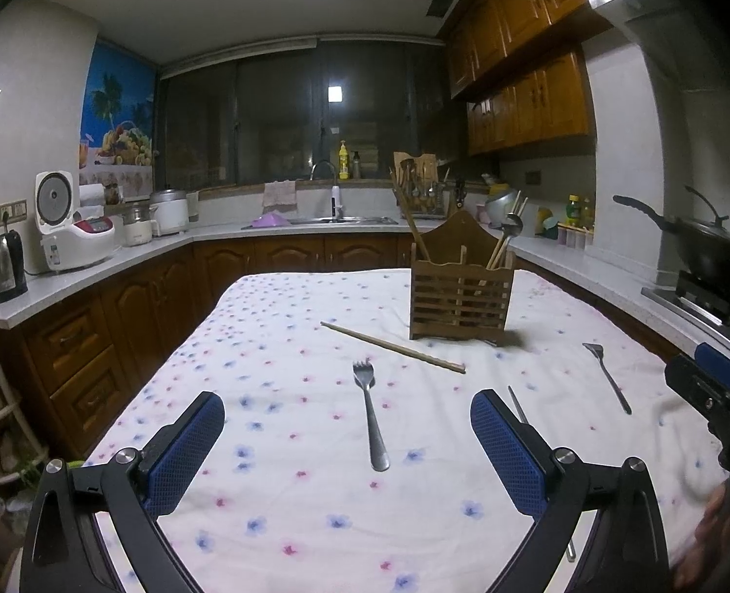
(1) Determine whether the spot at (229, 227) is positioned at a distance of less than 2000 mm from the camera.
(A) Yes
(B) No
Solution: (A)
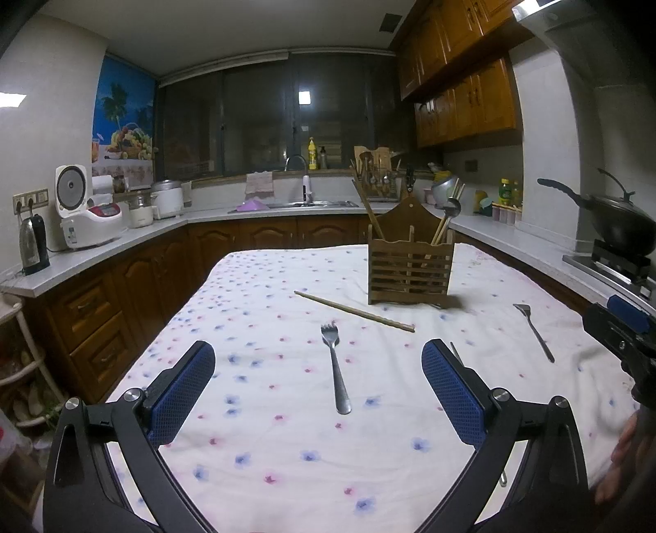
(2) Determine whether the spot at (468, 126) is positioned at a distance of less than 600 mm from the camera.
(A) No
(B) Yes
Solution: (A)
